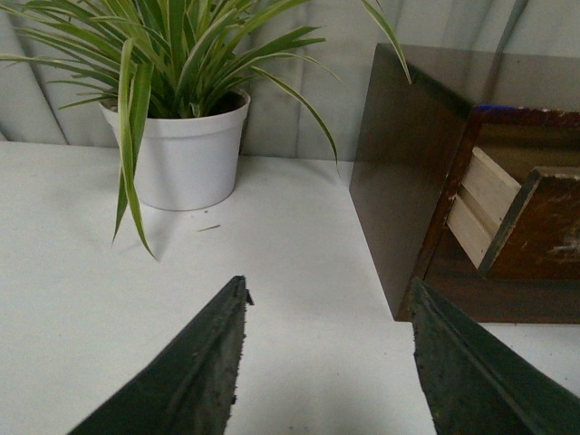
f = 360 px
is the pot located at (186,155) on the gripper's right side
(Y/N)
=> N
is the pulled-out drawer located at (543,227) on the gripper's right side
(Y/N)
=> Y
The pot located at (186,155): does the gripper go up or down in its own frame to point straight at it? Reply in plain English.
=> For pointing at the pot located at (186,155), the required vertical shift in the end effector's frame is down.
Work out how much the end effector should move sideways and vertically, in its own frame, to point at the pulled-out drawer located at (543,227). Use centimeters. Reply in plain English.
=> The in-plane displacement from the gripper axis to the pulled-out drawer located at (543,227) amounts to 13.6 centimetres to the right and 3.9 centimetres down.
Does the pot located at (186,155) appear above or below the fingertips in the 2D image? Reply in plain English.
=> In the 2D image, the pot located at (186,155) is above the fingertips.
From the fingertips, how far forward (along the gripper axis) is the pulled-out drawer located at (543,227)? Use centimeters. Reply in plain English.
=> Only counting the approach direction, the pulled-out drawer located at (543,227) is forward of the fingertip plane by 9.9 centimetres.
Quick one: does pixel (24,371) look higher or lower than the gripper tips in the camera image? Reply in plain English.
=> In the camera image, pixel (24,371) appears lower than the gripper tips.
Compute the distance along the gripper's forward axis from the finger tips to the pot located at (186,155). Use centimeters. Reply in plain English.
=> The fingertips would come level with the pot located at (186,155) after a forward move of 32.7 centimetres.
